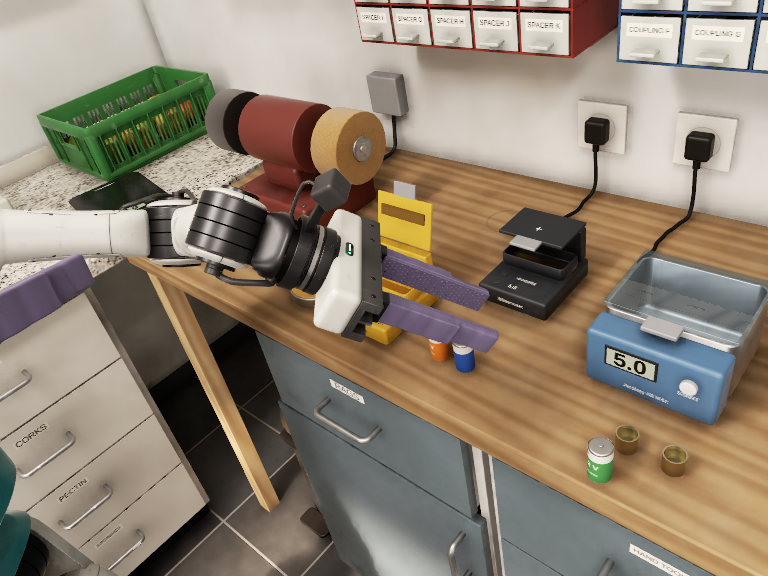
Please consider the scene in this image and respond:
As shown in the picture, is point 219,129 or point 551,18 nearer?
point 551,18

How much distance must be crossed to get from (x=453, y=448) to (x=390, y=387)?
11.5 centimetres

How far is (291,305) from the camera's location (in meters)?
1.003

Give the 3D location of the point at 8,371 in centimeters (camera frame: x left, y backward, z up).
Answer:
(70.3, -119.0, -15.6)

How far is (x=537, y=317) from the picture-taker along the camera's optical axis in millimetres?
873

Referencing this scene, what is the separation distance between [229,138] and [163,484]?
2.864 feet

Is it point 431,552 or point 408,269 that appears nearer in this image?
point 408,269

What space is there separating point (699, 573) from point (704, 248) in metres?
0.484

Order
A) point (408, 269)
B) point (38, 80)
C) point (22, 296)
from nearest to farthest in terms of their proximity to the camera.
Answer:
point (22, 296) → point (408, 269) → point (38, 80)

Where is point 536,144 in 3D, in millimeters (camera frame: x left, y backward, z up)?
(-277, -1153, 260)

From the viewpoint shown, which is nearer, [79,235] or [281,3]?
[79,235]

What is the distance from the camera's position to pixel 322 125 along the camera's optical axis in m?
1.020

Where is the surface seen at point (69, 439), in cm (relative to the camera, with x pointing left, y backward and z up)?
(65.6, -132.5, -31.6)

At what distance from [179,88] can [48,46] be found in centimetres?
36.7

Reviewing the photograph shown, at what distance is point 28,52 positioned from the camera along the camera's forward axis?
1.581m

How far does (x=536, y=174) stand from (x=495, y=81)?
0.187m

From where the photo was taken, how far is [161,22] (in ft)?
5.753

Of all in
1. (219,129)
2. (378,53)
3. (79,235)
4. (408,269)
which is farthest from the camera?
(378,53)

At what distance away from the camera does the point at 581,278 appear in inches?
36.12

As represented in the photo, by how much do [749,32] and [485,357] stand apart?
482 millimetres

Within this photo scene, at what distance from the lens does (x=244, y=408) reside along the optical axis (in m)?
2.090

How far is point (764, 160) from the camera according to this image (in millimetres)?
908

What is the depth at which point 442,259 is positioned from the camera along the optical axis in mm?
1031
